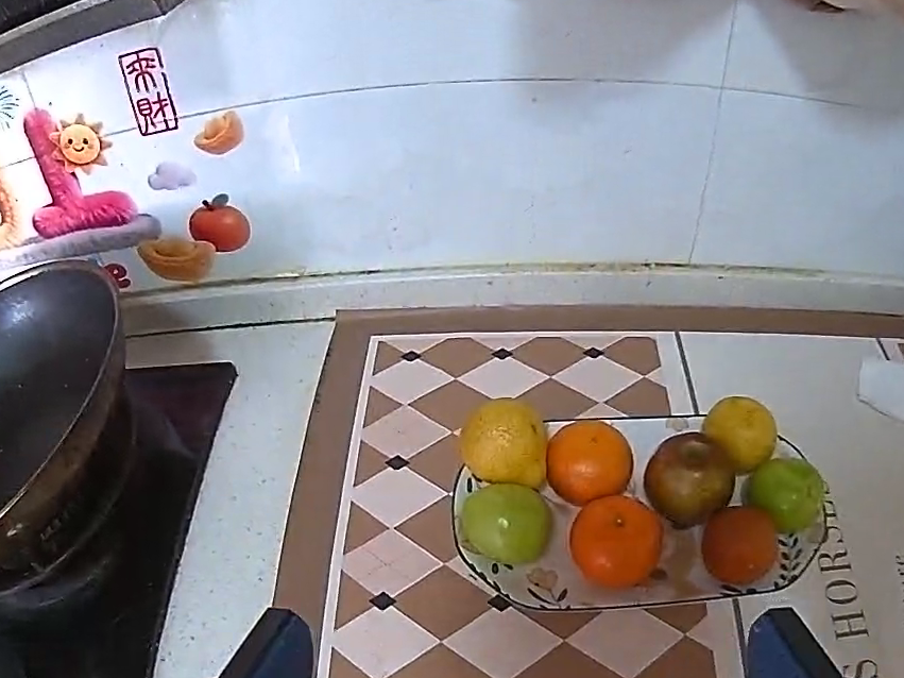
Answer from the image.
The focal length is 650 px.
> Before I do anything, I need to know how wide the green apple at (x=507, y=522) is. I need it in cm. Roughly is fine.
I'd put it at 6 centimetres.
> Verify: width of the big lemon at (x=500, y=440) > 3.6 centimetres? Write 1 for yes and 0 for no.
1
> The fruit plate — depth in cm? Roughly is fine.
Roughly 44 centimetres.
